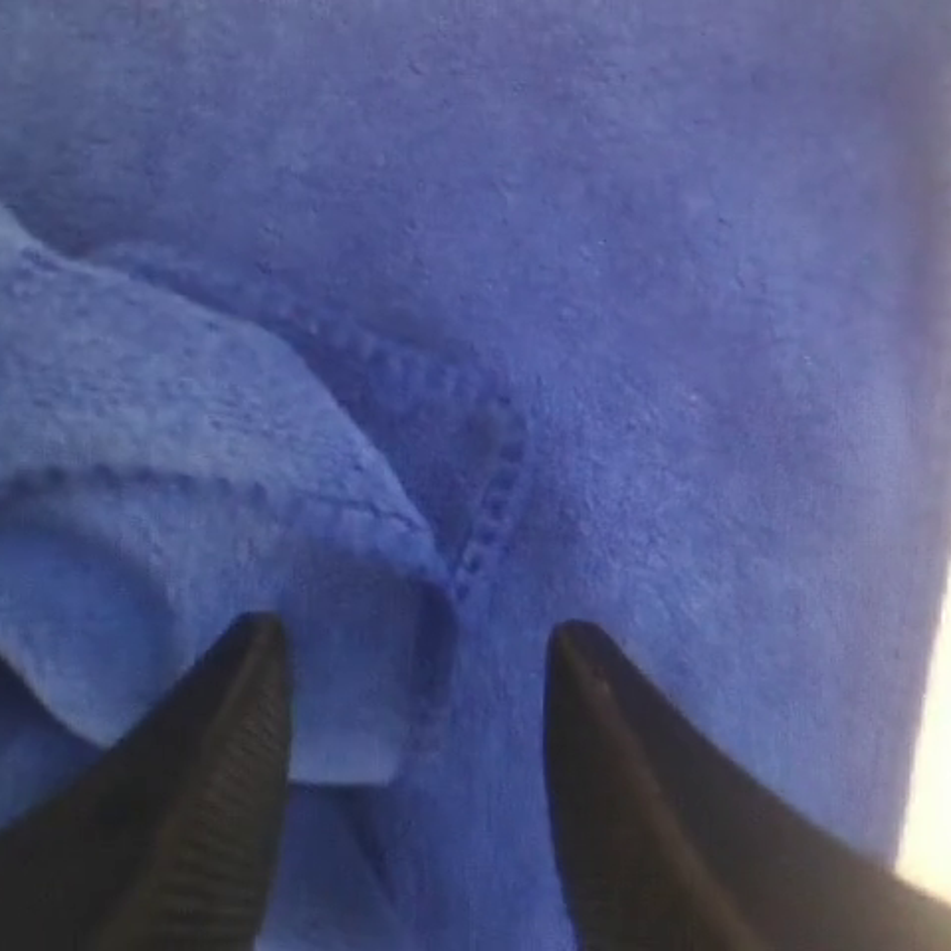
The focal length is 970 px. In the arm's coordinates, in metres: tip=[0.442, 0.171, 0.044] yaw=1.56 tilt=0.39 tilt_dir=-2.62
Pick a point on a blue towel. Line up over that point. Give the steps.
Blue towel: at (577, 306)
Going straight down, the gripper lands at: (438, 650)
Error right in the image ≈ 0.018 m
Error up in the image ≈ 0.051 m
Image right, in the arm's axes = (cos(yaw), sin(yaw)) = (cos(1.56), sin(1.56)) = (0.011, 1.000)
Image up, in the arm's axes = (-sin(yaw), cos(yaw)) = (-1.000, 0.011)
Move = error right × image right + error up × image up = 0.018 × (0.011, 1.000) + 0.051 × (-1.000, 0.011) = (-0.051, 0.019) m
Target = tip + move = (0.442, 0.171) + (-0.051, 0.019) = (0.391, 0.190) m
Length of the move = √((-0.051)² + 0.019²) = 0.054 m
Lined up already (within 0.02 m)? 0.054 ≥ 0.02, so no
